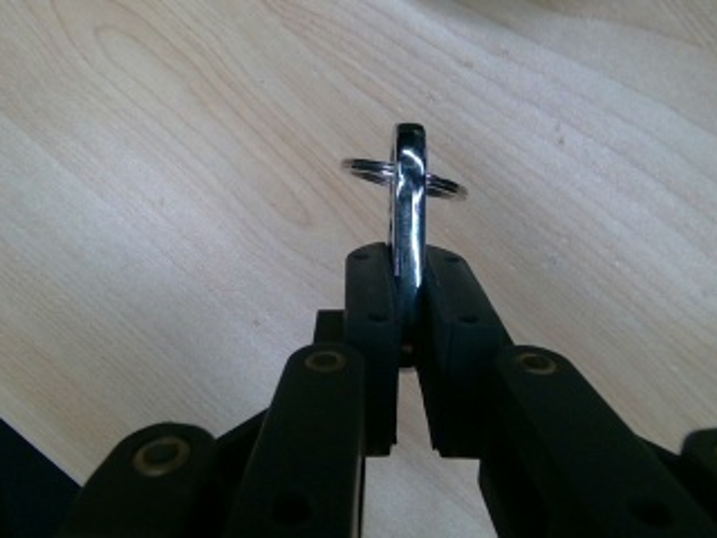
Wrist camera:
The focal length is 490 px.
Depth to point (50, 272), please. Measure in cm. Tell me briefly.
Looks like 18.2 cm.
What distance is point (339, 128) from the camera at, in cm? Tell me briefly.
Looks like 17.2 cm.
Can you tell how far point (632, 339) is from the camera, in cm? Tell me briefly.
It's about 17.2 cm away.
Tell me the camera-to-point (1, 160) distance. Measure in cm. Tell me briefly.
The camera is 18.0 cm from point (1, 160).
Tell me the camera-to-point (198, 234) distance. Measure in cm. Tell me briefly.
Depth: 17.8 cm.
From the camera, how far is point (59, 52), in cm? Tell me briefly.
17.6 cm or so.
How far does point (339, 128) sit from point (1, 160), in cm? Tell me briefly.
I'd say 12.6 cm.
